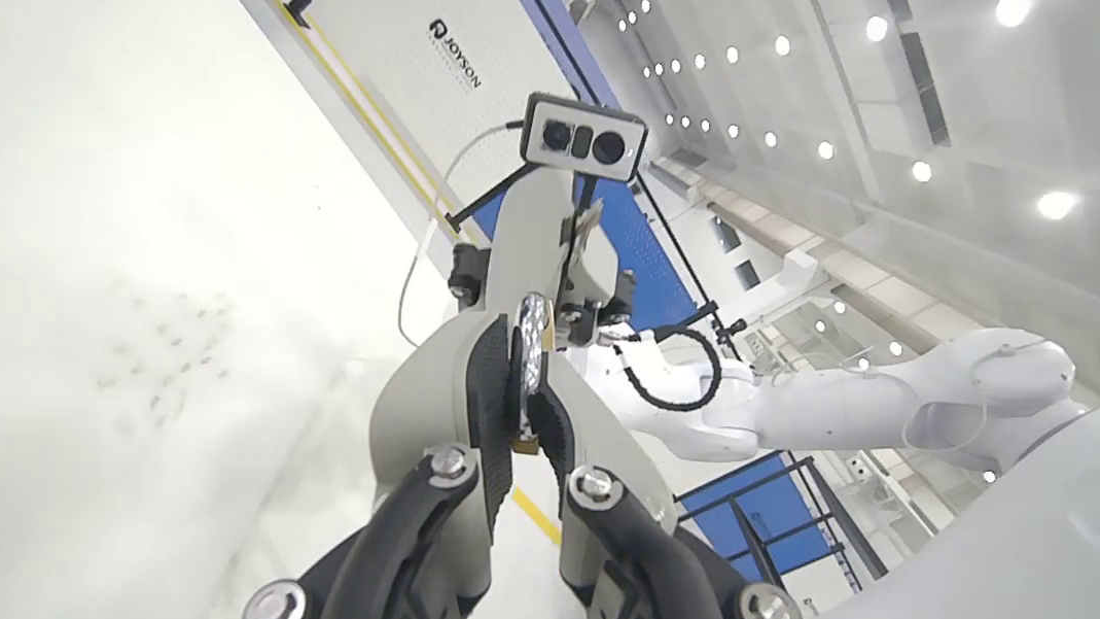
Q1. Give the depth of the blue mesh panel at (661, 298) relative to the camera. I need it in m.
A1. about 3.324 m

